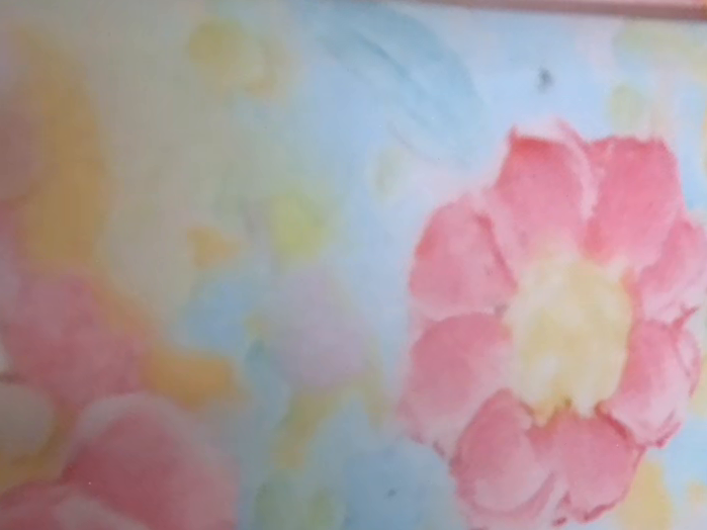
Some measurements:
- pixel x=347, y=432 observed depth (mm): 86
- measured depth of pixel x=247, y=419 (mm): 86
- pixel x=161, y=329 camera distance (mm): 87
- est. distance pixel x=687, y=114 to pixel x=377, y=67 (mm): 46
- depth of pixel x=687, y=114 (mm): 98
- viewer distance to pixel x=471, y=263 (mm): 91
